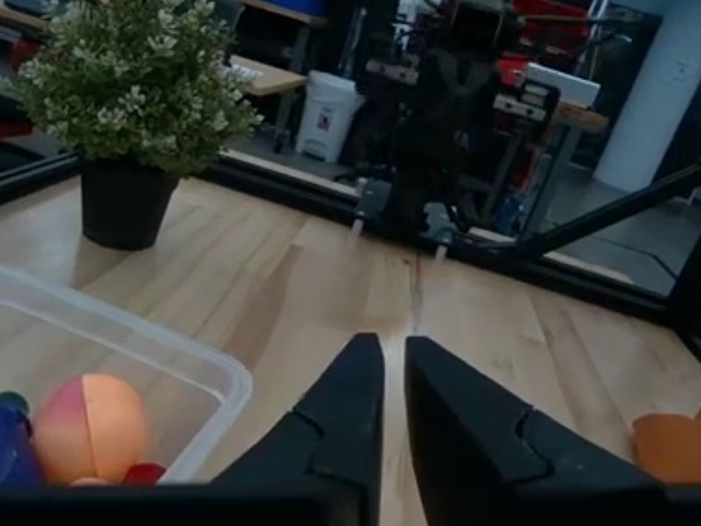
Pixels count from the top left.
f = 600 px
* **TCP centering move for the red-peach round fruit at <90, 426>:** left: 12.1 centimetres, down: 10.3 centimetres
